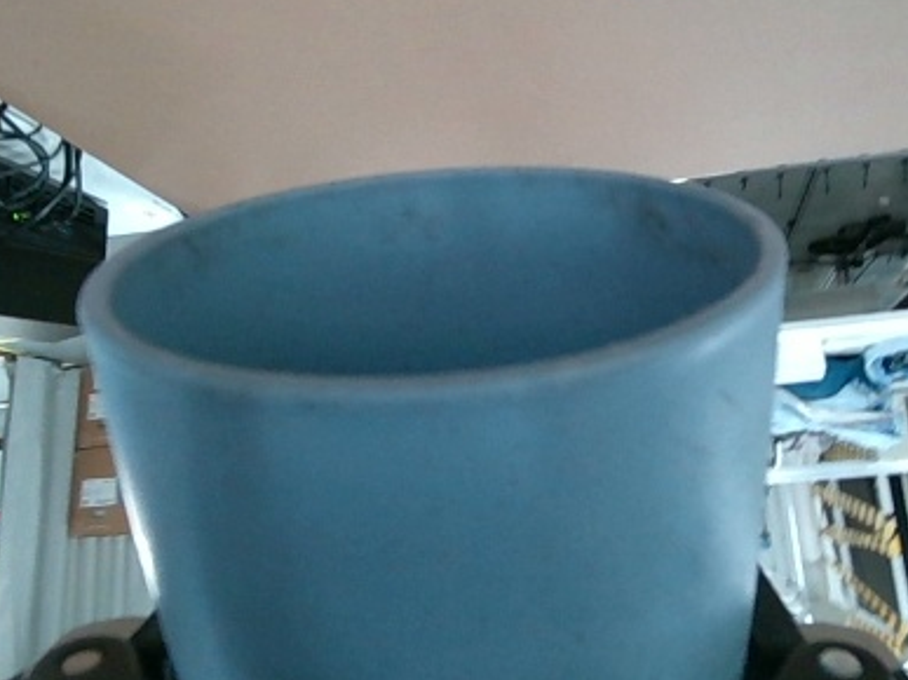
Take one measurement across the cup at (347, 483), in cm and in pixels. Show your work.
Physical size ≈ 7.0 cm
Edges: (123, 483), (761, 483)
Size in the image = 761 - 123 = 638 px
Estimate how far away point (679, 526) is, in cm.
9.5
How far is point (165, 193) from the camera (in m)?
0.84
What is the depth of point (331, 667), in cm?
9.1
